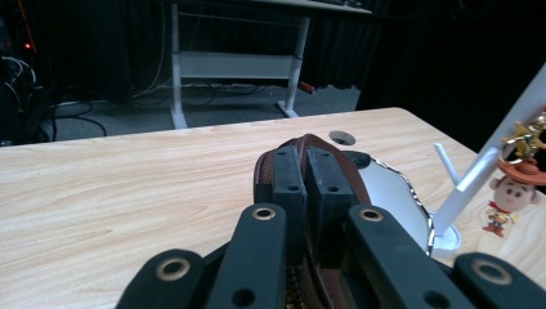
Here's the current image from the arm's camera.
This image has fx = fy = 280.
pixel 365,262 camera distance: 0.061 m
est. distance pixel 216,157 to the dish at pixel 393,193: 0.244 m
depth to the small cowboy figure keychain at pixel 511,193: 0.242 m
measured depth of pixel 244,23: 1.594 m
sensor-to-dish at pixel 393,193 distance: 0.261 m
